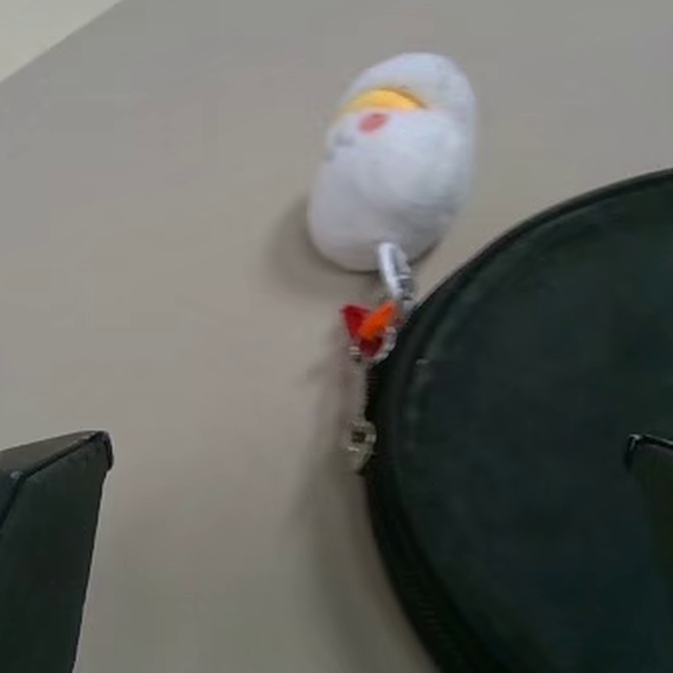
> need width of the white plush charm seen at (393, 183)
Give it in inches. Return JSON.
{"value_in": 1.7}
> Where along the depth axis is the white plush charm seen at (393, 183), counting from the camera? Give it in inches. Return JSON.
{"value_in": 8.7}
